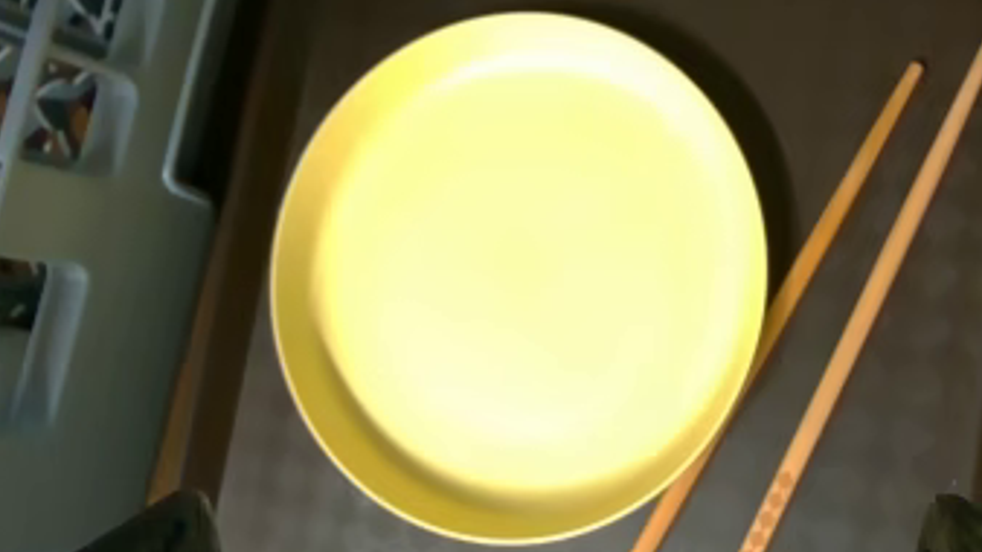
Q1. Width across the yellow plate at x=521, y=233, please.
A1. 184 millimetres

Q2. How far is the yellow plate at x=521, y=233 from me, looking through this camera?
A2. 347 millimetres

